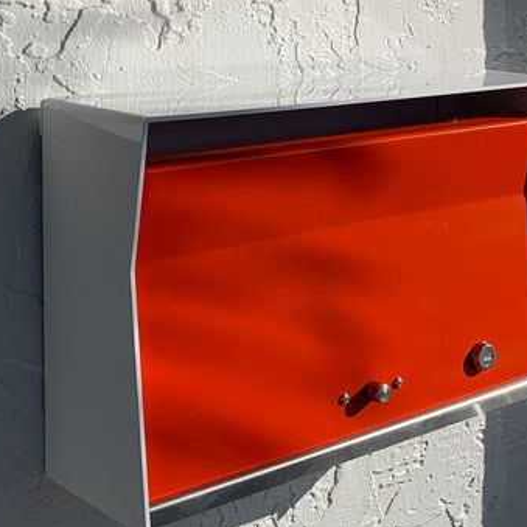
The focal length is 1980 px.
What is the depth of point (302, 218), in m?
1.32
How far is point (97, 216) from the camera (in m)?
1.27
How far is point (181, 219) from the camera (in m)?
1.27
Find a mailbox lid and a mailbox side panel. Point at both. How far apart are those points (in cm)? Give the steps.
Mailbox lid: at (331, 288), depth ~ 134.1 cm
Mailbox side panel: at (92, 314), depth ~ 127.9 cm
Offset across the image ~ 14.8 cm
Depth offset = 134.1 - 127.9 = 6.2 cm
Distance = sqrt(offset across the image**2 + depth offset**2) = sqrt(14.8**2 + 6.2**2) = 16.0 cm
